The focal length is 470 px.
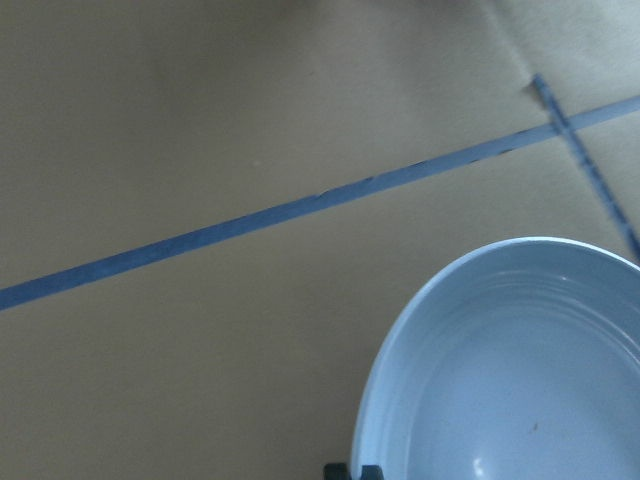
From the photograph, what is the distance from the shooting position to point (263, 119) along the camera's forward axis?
0.881ft

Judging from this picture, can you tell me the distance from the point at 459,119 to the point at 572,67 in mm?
100

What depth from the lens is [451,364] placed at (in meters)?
0.210

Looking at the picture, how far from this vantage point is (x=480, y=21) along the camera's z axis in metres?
0.318

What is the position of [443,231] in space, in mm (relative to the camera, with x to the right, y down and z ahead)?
(68, -6, 259)

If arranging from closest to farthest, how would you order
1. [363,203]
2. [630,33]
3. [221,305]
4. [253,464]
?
[253,464] < [221,305] < [363,203] < [630,33]

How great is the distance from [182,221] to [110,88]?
0.092 meters

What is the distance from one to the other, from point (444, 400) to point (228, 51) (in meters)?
0.229

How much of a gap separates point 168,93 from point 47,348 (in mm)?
149

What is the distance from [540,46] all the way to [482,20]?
1.71 inches

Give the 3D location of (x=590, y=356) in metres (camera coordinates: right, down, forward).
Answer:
(0.127, 0.054, 0.219)

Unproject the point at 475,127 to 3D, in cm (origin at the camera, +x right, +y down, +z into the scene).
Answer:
(9.5, -7.1, 28.7)

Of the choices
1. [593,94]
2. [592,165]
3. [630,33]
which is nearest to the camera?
[592,165]

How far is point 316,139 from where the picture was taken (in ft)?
0.882

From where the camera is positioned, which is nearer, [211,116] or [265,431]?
[265,431]

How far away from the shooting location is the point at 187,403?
21.2cm

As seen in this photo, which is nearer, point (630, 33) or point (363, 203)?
point (363, 203)

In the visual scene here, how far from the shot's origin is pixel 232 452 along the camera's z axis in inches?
8.17

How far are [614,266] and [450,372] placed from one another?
0.286 ft

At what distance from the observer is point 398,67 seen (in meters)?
0.295

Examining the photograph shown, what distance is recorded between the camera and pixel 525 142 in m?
0.287

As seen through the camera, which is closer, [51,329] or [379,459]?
[379,459]

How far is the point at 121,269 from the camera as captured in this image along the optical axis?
228 mm
